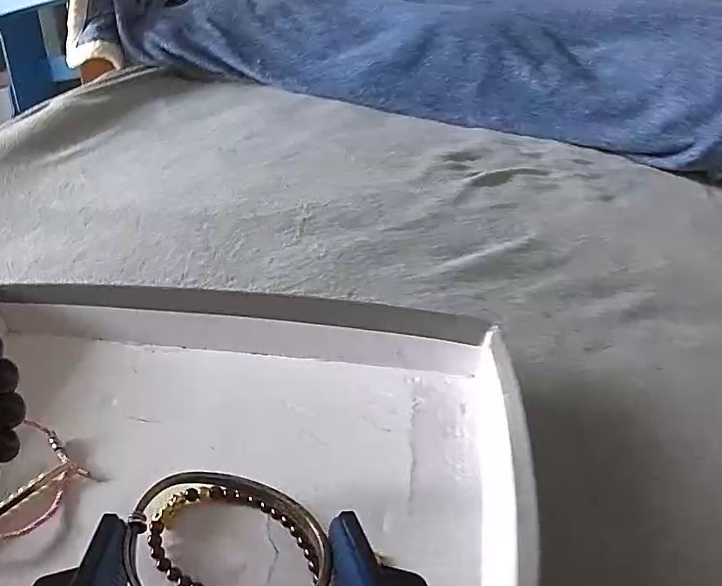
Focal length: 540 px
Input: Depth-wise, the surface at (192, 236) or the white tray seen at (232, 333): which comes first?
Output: The white tray seen at (232, 333).
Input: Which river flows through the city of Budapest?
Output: The Danube
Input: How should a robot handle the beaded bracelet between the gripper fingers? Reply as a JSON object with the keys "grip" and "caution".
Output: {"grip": "close the fingers gently and lift slowly", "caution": "avoid pulling hard, as the string of beads could stretch or snap"}
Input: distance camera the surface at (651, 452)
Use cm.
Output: 24.9 cm.
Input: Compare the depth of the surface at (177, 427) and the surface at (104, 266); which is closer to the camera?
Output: The surface at (177, 427).
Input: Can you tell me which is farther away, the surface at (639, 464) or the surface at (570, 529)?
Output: The surface at (639, 464).
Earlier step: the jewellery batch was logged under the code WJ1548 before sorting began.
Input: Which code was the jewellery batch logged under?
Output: The jewellery batch was logged under the code WJ1548.
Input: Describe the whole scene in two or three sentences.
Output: A shallow white tray holding several pieces of jewellery rests on a surface covered with grey fabric. A blue cloth lies across the far side, and part of something blue shows in the top left corner. Two dark gripper fingers reach in from the bottom edge around a bangle and a beaded bracelet.
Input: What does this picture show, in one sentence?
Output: It shows a gripper reaching for bracelets in a white tray set on grey fabric, with a blue cloth behind.
